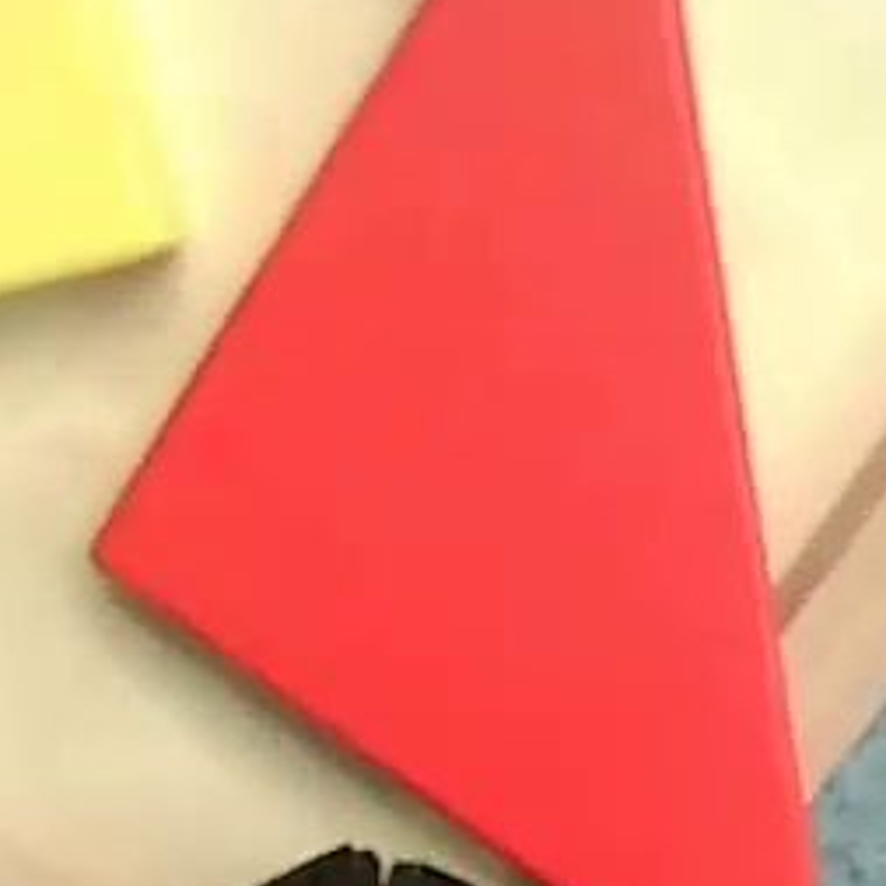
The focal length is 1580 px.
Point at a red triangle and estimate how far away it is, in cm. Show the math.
Pixel: (443, 492)
Opposite edges: (119, 504), (736, 410)
Size in pixels = sqrt((736 - 119)**2 + (504 - 410)**2) = 624 px
Real size ~ 4.4 cm
Distance = focal length * real size / size in pixels = 1580 * 4.4 / 624 = 11.1 cm
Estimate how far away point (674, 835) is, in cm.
11.9
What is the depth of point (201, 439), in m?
0.112
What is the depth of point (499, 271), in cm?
10.7
